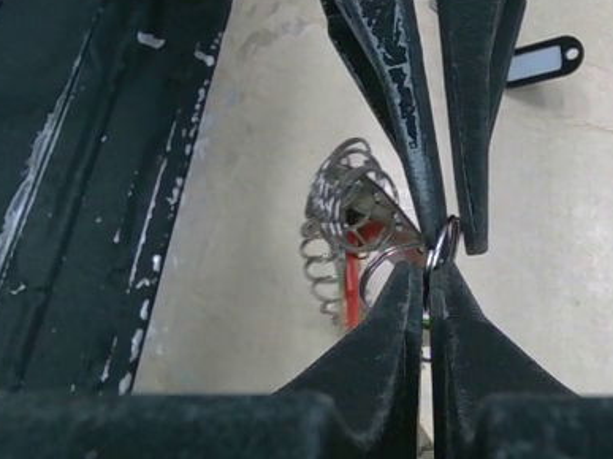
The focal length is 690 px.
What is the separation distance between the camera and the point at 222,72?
1.164ft

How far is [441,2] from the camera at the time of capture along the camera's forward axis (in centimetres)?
13.2

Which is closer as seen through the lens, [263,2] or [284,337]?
[284,337]

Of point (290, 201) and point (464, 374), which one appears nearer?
point (464, 374)

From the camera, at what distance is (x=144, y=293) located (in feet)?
1.00

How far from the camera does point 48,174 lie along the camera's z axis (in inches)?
12.84

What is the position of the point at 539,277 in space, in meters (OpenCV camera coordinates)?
(0.107, 0.022, 0.304)

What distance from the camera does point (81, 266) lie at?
1.016ft

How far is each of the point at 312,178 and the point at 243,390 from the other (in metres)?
0.10

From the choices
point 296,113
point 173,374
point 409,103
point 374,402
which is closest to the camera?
point 374,402

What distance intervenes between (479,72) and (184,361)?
20.1 cm

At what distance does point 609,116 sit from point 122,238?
0.803 feet

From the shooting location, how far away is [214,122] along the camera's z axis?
0.34 metres

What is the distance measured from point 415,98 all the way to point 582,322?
0.653 ft

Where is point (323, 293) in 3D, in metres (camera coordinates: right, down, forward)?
(0.009, 0.028, 0.304)

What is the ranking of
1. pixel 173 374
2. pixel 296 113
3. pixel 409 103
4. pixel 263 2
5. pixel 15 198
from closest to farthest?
pixel 409 103 < pixel 173 374 < pixel 15 198 < pixel 296 113 < pixel 263 2

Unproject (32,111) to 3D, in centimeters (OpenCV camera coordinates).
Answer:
(-12.2, -5.4, 33.8)

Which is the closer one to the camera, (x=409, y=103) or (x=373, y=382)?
(x=373, y=382)

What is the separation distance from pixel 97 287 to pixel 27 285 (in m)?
0.03

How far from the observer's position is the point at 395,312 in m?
0.11

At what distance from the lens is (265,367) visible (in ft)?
0.96

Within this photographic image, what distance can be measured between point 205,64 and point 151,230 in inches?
3.61

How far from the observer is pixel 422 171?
0.465 feet
